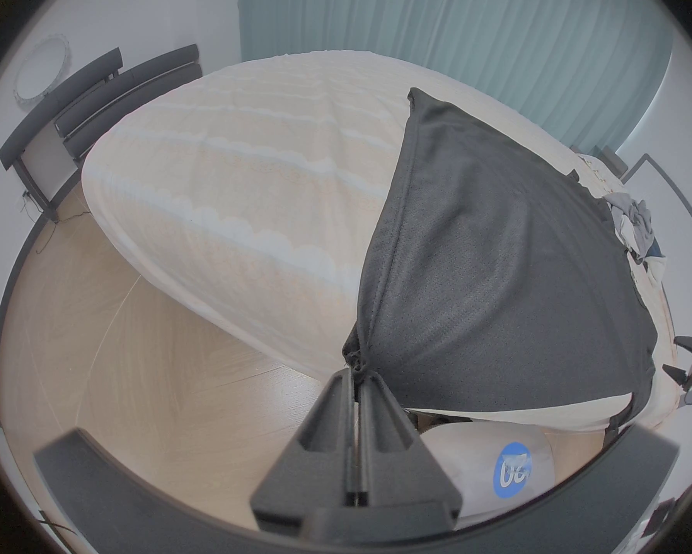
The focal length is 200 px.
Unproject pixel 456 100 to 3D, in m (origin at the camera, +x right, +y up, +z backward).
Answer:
(0.279, 0.454, -0.362)

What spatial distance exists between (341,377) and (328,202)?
0.11 meters

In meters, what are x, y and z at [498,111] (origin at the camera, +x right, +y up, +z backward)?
(0.530, 0.576, -0.455)

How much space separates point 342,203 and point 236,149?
115mm

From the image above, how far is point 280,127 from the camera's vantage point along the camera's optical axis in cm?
16.9

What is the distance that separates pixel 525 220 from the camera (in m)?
0.15

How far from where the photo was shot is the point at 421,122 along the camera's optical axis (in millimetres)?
208

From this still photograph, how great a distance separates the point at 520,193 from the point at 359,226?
0.21 meters

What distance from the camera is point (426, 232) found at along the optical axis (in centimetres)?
12.5

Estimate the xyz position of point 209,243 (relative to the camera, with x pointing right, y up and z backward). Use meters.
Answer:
(-0.090, 0.022, -0.117)

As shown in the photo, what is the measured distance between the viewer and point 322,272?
0.11 metres

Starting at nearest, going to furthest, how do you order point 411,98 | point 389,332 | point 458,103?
point 389,332, point 411,98, point 458,103

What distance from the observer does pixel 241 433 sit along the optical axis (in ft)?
1.24

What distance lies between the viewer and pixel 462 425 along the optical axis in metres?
0.22

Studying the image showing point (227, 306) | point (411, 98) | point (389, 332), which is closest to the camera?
point (389, 332)

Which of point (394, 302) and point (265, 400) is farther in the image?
point (265, 400)

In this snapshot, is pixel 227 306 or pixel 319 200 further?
pixel 227 306

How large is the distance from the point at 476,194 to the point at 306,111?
0.21 meters

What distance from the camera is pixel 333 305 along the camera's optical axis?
11.3 cm

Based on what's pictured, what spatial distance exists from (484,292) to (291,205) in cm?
13.9

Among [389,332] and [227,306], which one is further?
[227,306]

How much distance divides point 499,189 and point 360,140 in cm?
15.0

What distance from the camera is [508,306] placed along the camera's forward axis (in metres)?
0.11
